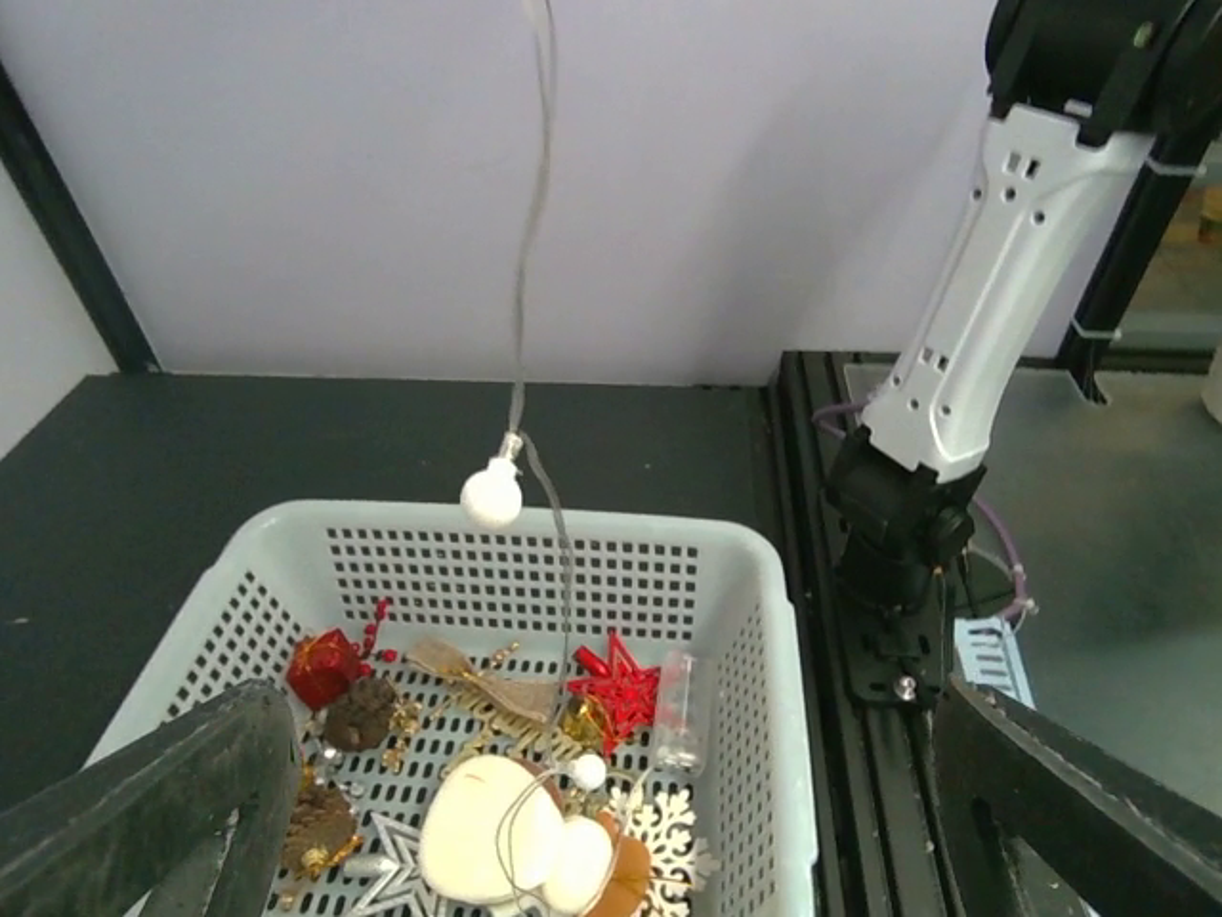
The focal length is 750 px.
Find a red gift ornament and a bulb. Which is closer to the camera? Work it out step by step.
Red gift ornament: at (325, 663), depth: about 47.6 cm
Bulb: at (489, 497), depth: about 19.0 cm
Comparison: 19.0 < 47.6
Closer to the camera: bulb
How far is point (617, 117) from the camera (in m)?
0.649
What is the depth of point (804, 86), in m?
0.623
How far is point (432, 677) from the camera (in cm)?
51.0
